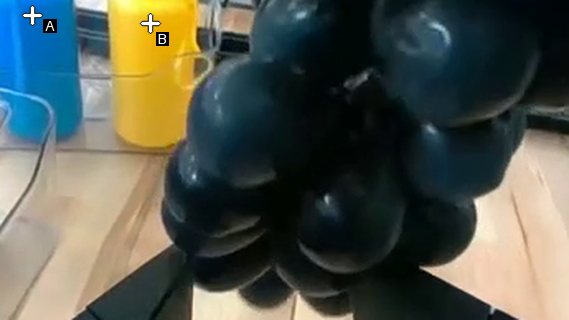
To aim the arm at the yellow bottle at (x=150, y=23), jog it 7 cm left and 2 cm up.
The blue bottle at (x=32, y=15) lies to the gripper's left.
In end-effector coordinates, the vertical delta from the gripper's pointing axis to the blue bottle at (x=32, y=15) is 3 cm up.
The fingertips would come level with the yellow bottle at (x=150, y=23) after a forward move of 32 cm.
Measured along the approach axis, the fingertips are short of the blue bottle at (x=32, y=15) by 32 cm.
